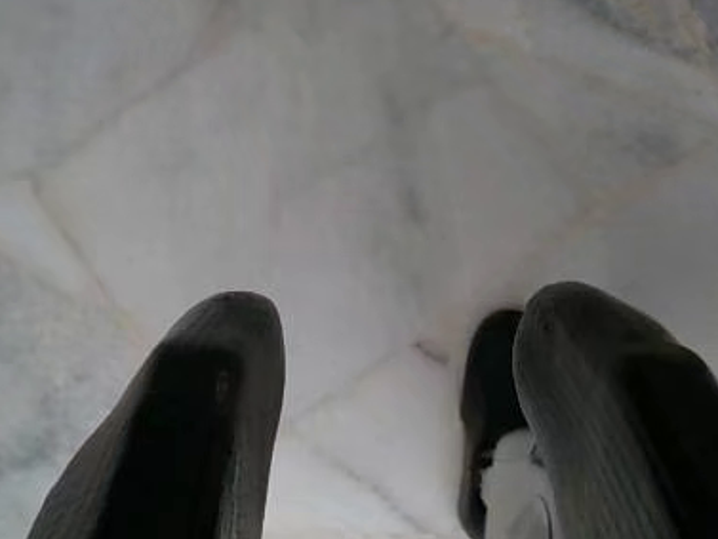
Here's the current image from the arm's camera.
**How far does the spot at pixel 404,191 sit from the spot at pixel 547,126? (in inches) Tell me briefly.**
Roughly 5.4 inches.

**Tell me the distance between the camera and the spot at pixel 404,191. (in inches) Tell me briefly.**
Roughly 27.2 inches from the viewpoint.

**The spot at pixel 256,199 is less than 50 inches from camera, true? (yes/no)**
yes

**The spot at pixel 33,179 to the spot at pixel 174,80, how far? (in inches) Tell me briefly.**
Close to 6.2 inches.

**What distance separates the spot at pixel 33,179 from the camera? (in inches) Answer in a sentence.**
The camera is 28.0 inches from the spot at pixel 33,179.

